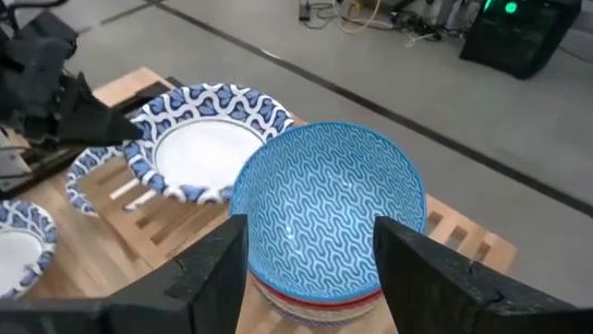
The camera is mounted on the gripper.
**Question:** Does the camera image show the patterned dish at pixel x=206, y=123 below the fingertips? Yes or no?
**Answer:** No

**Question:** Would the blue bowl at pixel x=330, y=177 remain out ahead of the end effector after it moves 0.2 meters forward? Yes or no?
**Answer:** No

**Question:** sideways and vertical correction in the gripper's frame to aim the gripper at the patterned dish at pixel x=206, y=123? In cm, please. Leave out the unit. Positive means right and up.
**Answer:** (-10.2, -4.4)

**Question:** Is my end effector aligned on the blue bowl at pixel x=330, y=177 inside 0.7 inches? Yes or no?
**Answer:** No

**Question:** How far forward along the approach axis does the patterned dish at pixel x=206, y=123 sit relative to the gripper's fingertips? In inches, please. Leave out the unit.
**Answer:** 13.1

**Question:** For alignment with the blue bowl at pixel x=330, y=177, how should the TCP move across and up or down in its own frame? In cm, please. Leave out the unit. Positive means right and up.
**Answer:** (2.5, -3.6)

